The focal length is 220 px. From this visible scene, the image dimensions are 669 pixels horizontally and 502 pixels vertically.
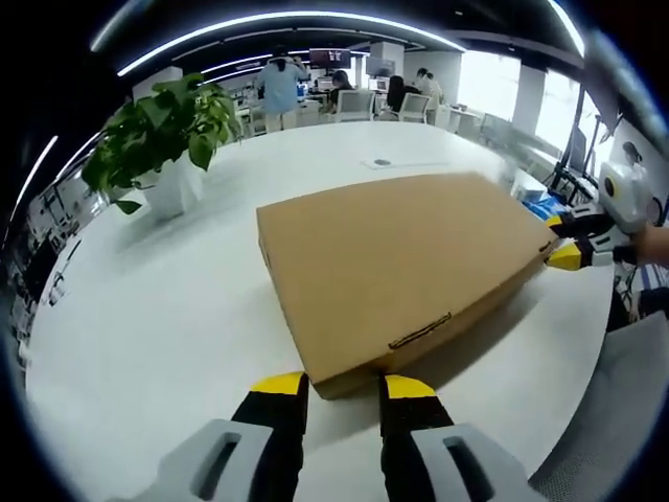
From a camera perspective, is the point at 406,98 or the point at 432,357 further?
the point at 406,98

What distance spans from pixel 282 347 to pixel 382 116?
3.374 metres

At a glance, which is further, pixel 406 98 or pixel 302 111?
pixel 302 111

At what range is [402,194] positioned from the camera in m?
0.183

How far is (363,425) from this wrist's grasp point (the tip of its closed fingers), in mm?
77

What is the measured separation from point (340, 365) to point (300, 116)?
305.4cm

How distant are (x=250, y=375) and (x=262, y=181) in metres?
0.398

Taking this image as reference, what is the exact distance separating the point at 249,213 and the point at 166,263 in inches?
6.55

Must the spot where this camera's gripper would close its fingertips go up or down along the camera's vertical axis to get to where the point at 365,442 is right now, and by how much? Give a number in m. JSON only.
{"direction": "down", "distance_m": 0.083}

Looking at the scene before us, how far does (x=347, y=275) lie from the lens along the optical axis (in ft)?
0.414

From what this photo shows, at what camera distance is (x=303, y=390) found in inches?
3.48

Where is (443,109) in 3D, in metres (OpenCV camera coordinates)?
(1.689, -2.802, 2.713)

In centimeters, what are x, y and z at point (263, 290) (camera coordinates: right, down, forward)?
(-9.1, 1.9, 23.6)

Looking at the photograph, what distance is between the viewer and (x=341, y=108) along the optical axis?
6.380 feet

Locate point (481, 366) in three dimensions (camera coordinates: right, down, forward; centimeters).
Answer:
(13.4, 9.1, 17.2)

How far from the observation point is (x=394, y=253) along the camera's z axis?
0.137 metres

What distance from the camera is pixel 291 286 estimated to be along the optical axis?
123mm

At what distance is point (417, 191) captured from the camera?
0.187 meters

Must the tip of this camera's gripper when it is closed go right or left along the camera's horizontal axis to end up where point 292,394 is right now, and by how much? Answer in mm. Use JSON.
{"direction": "left", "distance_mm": 20}

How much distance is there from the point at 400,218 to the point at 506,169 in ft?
1.005

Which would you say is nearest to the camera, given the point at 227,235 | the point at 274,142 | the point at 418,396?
the point at 418,396

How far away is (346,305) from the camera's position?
0.114 metres

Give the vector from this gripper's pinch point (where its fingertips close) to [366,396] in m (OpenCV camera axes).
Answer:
(0.020, 0.052, 0.038)

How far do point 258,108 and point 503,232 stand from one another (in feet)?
9.721

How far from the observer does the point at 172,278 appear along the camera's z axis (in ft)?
0.811

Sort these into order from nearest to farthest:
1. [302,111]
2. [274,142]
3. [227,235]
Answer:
[227,235] → [274,142] → [302,111]

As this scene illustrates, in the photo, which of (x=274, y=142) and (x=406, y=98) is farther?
(x=406, y=98)
